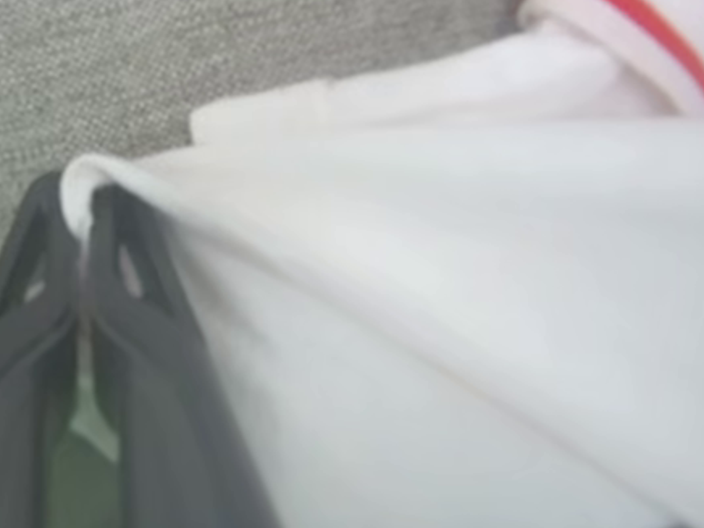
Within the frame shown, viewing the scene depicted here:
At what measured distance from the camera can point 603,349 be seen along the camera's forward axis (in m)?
0.103

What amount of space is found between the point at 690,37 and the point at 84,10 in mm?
73

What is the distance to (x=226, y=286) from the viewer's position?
0.309 ft

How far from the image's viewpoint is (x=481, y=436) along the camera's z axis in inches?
3.98

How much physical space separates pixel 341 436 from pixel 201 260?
25 mm

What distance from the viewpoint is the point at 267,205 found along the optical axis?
9.5 cm

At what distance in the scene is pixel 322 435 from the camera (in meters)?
0.096

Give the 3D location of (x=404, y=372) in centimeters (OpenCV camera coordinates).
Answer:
(0.5, 1.2, 9.9)

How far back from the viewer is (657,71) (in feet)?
0.337

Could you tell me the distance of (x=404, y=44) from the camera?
0.105 metres

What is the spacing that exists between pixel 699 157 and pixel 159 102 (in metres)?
0.064

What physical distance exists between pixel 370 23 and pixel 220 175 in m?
0.029

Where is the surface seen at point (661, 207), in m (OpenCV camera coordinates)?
(0.035, -0.007, 0.104)

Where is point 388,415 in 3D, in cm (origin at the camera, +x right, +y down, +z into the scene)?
(0.4, 1.7, 9.8)

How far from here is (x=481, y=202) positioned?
0.100 m

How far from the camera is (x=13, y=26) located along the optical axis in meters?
0.092

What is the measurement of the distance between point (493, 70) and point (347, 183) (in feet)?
0.078

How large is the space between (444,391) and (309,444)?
17 millimetres
